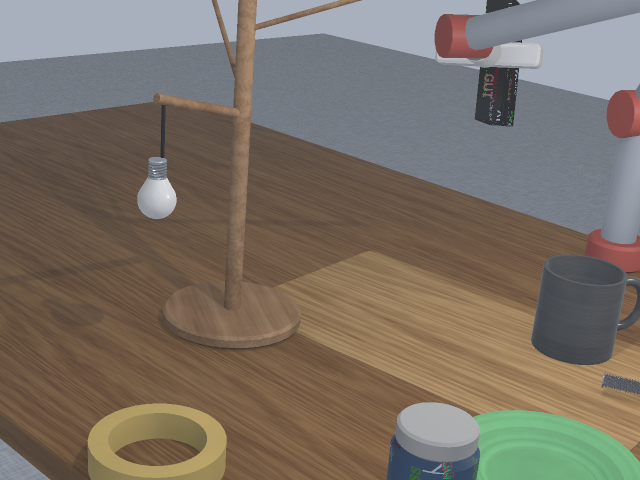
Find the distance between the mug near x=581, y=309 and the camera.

The camera is 38.9 inches from the mug near x=581, y=309.

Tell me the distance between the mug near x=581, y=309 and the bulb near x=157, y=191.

I get 16.7 inches.

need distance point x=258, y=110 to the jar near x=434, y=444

Just about 168.5 inches.

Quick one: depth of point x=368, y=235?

51.8 inches from the camera.

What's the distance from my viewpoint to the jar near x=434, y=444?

25.9 inches, roughly.

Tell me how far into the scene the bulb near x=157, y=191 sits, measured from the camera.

35.5 inches from the camera.

